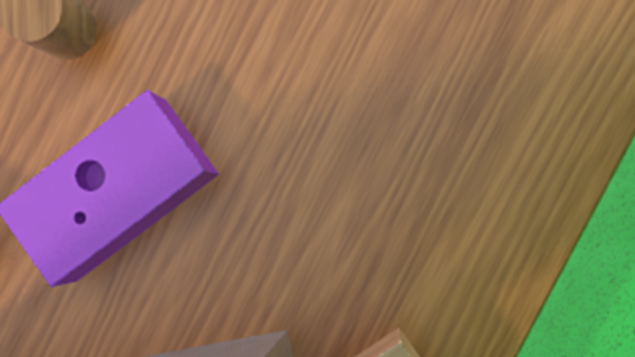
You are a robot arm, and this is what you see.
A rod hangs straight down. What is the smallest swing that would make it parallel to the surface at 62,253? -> 90 degrees
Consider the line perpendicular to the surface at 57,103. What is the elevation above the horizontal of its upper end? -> 90 degrees
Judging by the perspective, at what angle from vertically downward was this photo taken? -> 8 degrees
